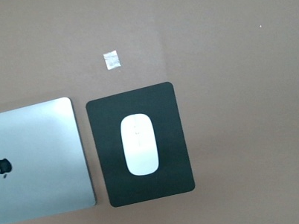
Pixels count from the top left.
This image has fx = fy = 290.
Input: Compute the real length of the white mouse @ (139, 145). Answer in millimeters. Number only.
Output: 115
Input: Before the grasp: does the white mouse @ (139, 145) fit within a 30 mm grip aperture? Answer yes or no.
Output: no
Input: What's the camera depth reading for the white mouse @ (139, 145)? Answer in millimeters. Number only.
Output: 532
